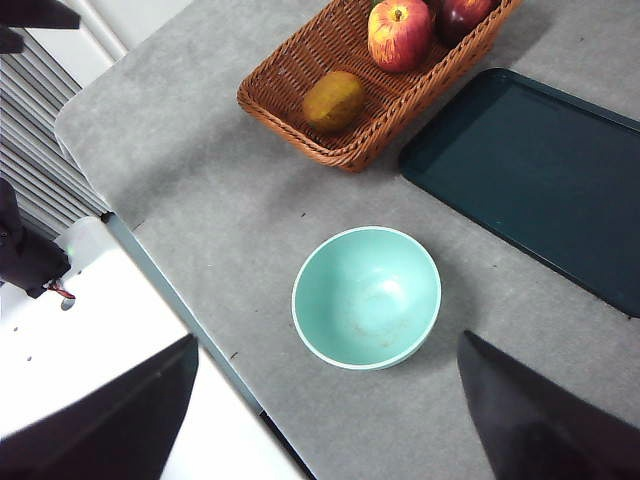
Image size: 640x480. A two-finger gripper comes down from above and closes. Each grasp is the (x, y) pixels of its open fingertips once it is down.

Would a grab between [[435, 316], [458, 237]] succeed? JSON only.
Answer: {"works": false, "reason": "finger_hits_object"}

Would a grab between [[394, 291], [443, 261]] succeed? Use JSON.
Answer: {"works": true}

